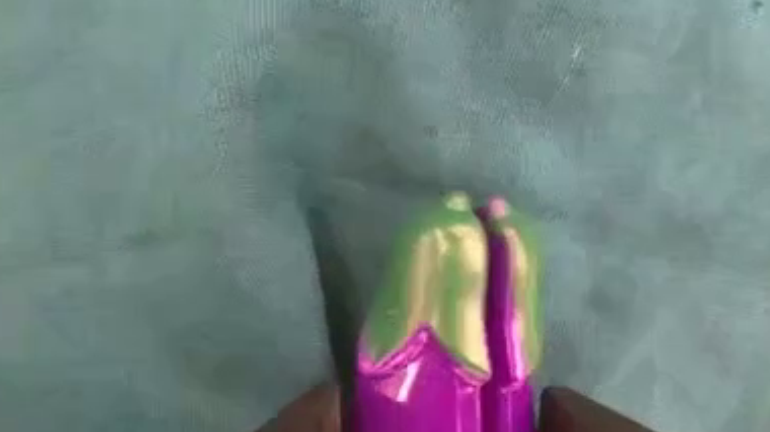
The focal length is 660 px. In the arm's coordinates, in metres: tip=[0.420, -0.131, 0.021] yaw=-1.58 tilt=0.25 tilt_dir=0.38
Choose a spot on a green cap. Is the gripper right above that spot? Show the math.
Green cap: pixel (442, 293)
Going straight down, the gripper lands at: (433, 415)
Error right in the picture ≈ 0.002 m
Error up in the picture ≈ 0.021 m
Picture right, in the arm's axes = (cos(yaw), sin(yaw)) = (cos(-1.58), sin(-1.58)) = (-0.009, -1.000)
Picture up, in the arm's axes = (-sin(yaw), cos(yaw)) = (1.000, -0.009)
Move = error right * picture right + error up * picture up = 0.002 * (-0.009, -1.000) + 0.021 * (1.000, -0.009) = (0.021, -0.002) m
New position = tip + move = (0.420, -0.131) + (0.021, -0.002) = (0.441, -0.133) m
Distance to move = sqrt(0.021^2 + (-0.002)^2) = 0.021 m
Lined up (within 0.02 m)? 0.021 >= 0.02, so no
